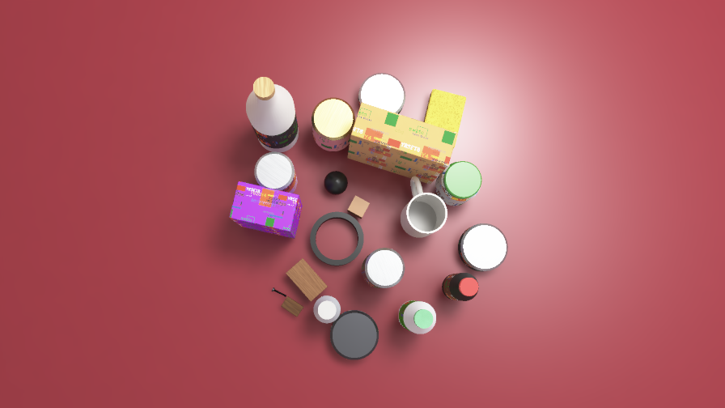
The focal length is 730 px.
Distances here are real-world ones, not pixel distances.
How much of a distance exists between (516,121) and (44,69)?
0.871 metres

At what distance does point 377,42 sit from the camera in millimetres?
1357

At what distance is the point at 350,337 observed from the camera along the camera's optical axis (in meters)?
1.258

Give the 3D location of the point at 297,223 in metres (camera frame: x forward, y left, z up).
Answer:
(1.279, 0.115, -0.035)

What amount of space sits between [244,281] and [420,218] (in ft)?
1.097

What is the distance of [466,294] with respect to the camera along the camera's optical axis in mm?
1178

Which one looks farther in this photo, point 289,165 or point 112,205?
point 112,205

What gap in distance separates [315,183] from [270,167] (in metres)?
0.142

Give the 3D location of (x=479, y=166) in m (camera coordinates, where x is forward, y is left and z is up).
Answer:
(1.339, -0.216, 0.069)

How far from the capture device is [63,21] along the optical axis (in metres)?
1.333

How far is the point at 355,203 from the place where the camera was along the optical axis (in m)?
1.291

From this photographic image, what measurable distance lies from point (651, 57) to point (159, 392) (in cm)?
109.3

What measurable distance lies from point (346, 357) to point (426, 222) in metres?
0.280

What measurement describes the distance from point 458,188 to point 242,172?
1.282ft

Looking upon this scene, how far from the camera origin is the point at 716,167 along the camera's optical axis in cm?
136.1

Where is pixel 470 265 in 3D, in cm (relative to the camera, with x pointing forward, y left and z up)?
(128.5, -19.1, -10.8)

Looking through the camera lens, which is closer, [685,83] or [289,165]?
[289,165]

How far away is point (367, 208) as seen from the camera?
1.320m

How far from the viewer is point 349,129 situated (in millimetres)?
1223

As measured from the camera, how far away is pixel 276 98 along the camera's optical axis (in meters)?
1.075
